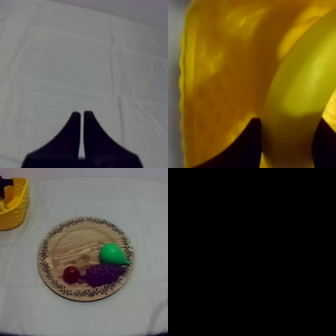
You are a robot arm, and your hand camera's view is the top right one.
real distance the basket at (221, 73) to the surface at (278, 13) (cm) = 8.4
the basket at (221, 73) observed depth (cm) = 17.8
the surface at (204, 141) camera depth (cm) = 16.5
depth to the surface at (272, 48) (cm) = 21.5
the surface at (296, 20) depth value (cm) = 20.6
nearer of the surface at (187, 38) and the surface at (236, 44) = surface at (187, 38)
